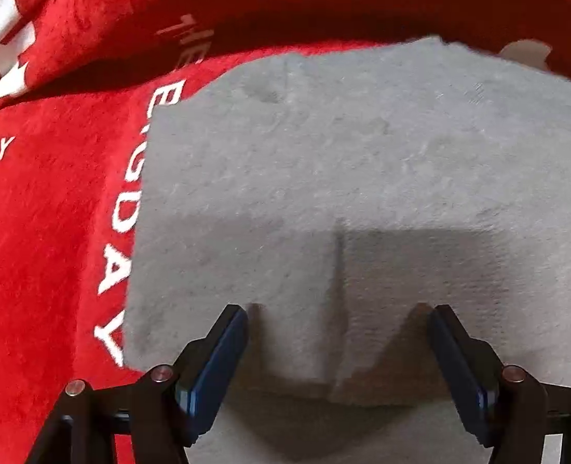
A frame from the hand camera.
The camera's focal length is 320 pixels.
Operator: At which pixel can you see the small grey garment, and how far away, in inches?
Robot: <413, 183>, 5.5 inches
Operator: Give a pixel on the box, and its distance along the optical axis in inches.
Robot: I can't see the box here.
